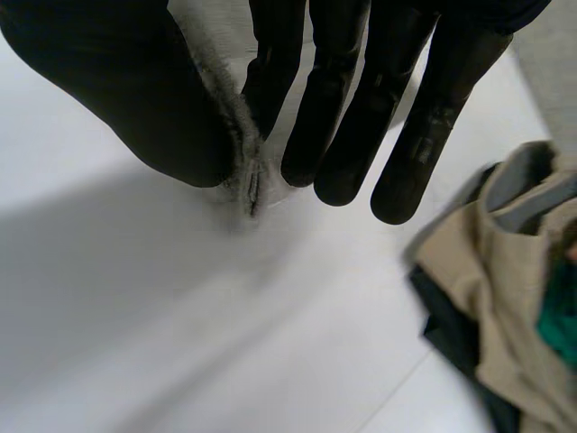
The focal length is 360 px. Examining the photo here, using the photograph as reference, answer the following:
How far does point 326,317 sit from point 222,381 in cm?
8.2

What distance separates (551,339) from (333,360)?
14.3 centimetres

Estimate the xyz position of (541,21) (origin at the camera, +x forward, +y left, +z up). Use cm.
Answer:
(54.2, -39.4, 29.6)

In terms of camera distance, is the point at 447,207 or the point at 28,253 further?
the point at 447,207

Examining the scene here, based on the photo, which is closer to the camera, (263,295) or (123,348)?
(123,348)

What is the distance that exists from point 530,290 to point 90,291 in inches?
10.49

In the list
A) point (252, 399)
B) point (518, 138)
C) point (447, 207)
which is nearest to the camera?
point (252, 399)

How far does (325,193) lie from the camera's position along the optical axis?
14.6 cm

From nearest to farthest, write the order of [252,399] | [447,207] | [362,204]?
1. [252,399]
2. [362,204]
3. [447,207]

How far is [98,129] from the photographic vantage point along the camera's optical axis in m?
0.196

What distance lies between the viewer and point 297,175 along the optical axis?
15.4 centimetres

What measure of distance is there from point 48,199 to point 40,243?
0.071ft

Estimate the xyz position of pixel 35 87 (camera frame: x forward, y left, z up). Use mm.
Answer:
(184, 131, 66)

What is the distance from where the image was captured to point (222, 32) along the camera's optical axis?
0.259 metres

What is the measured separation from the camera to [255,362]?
0.215 meters

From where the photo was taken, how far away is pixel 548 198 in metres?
0.280

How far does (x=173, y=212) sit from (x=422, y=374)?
0.229 m

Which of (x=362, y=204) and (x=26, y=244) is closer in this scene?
(x=26, y=244)

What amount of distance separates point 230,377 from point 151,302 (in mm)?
63

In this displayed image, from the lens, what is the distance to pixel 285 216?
9.78 inches

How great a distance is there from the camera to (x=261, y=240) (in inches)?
9.21

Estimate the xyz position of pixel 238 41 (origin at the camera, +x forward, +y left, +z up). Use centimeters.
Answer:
(26.5, 3.5, 12.9)

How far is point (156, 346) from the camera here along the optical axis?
0.621ft
